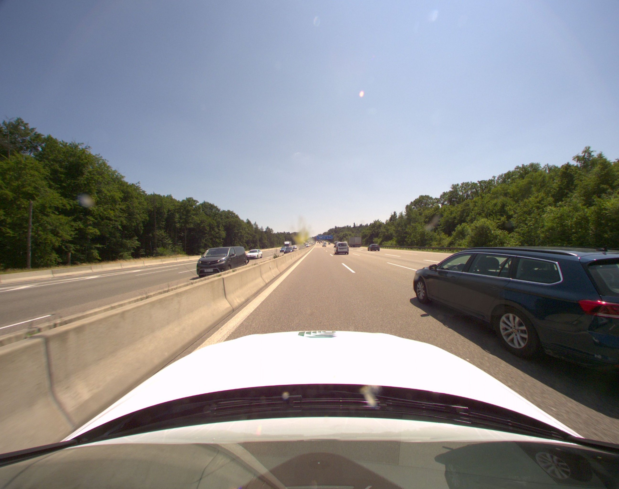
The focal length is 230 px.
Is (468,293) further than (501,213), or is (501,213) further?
(501,213)

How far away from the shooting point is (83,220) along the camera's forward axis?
4614 cm

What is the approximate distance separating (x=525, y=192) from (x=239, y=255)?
2256 inches

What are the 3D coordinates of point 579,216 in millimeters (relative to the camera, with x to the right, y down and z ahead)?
(24922, -2475, 21693)

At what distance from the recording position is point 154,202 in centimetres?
7818

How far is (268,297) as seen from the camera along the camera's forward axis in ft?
22.2

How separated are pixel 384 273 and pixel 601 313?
382 inches

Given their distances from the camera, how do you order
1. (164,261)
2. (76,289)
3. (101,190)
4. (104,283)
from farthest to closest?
(101,190), (164,261), (104,283), (76,289)

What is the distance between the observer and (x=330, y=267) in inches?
602

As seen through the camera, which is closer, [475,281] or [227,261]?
[475,281]

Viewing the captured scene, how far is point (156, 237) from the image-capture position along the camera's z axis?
3147 inches

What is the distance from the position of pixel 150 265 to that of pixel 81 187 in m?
28.5

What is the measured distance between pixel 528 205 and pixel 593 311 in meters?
48.6

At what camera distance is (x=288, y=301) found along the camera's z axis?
6.21 meters

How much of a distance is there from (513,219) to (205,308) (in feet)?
164

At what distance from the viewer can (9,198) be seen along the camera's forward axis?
33931 millimetres

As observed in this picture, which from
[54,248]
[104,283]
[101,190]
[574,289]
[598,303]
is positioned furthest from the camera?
[101,190]

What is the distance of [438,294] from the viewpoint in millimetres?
5032

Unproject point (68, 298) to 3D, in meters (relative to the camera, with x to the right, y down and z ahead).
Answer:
(-10.73, 2.37, 10.12)

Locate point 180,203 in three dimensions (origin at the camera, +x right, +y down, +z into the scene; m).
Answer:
(-45.54, -13.36, 79.11)

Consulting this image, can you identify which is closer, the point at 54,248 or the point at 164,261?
the point at 164,261

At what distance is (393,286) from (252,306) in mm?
4938

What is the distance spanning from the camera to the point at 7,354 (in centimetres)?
165
